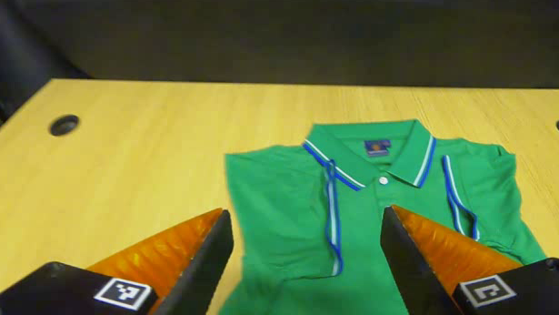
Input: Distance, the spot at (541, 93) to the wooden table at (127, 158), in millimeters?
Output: 736 mm
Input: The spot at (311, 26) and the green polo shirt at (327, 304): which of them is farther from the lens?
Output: the spot at (311, 26)
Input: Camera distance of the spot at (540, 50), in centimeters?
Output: 32.4 cm
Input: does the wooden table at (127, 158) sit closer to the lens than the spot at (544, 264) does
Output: nope
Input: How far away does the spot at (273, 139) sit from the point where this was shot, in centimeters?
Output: 36.8 cm
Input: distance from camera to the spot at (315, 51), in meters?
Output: 0.376 m
